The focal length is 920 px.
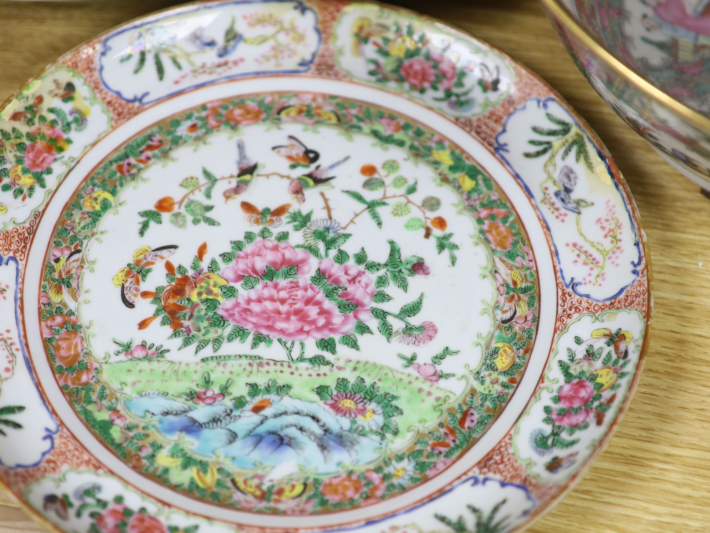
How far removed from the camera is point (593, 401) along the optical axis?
502 millimetres

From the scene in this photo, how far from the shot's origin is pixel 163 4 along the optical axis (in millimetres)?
687

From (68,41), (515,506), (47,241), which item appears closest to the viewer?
(515,506)

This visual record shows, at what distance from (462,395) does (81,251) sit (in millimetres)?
245

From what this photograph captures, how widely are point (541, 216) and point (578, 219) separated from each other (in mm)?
22

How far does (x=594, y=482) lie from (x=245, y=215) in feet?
0.87

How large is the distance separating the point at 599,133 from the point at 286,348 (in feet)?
0.87

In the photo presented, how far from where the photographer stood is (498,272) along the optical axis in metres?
0.56

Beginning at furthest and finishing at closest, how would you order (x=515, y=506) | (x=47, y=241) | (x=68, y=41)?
(x=68, y=41)
(x=47, y=241)
(x=515, y=506)

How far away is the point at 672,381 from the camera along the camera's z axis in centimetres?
55

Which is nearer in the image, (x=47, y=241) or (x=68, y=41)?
(x=47, y=241)

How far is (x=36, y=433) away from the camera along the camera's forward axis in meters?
0.49

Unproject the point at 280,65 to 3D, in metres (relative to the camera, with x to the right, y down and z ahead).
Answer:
(-0.05, -0.14, 0.63)

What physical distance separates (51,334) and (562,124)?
34 cm

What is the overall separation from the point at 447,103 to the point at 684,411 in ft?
0.82

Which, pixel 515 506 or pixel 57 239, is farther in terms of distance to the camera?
pixel 57 239

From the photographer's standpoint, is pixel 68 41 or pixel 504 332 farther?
pixel 68 41

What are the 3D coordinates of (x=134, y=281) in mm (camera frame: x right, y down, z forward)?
(-133, 9, 556)

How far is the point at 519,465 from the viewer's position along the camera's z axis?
49 cm

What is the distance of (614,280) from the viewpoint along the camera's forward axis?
537mm

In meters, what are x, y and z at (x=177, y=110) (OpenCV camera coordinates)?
(-0.12, -0.10, 0.62)

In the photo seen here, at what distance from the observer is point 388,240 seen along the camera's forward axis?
0.58m

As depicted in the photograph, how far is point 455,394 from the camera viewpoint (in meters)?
0.52
